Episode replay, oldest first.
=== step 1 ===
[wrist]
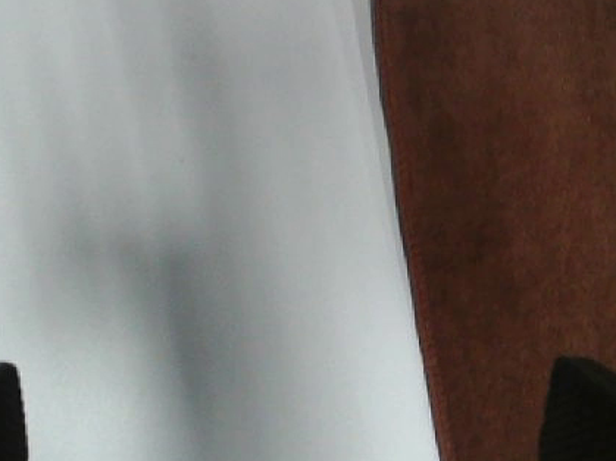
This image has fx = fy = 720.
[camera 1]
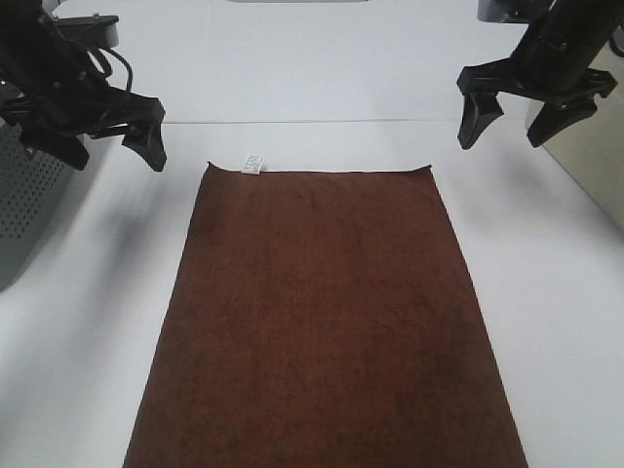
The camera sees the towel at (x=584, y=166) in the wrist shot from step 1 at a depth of 24.0 cm.
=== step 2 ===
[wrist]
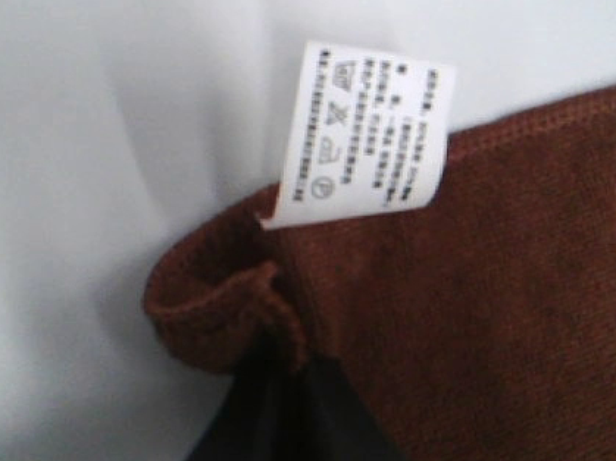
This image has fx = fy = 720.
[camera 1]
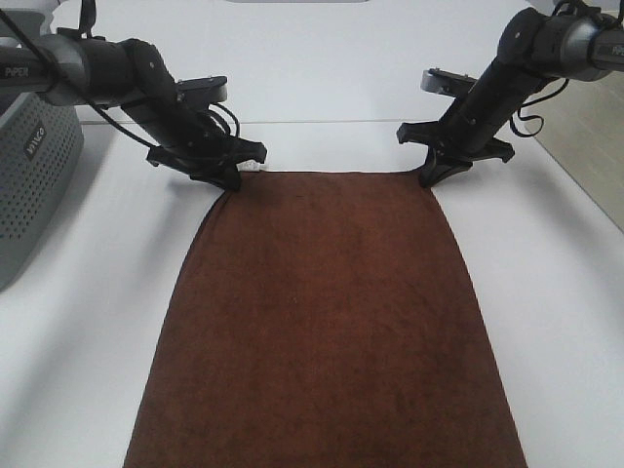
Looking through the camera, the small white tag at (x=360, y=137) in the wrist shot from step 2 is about 11.5 cm away.
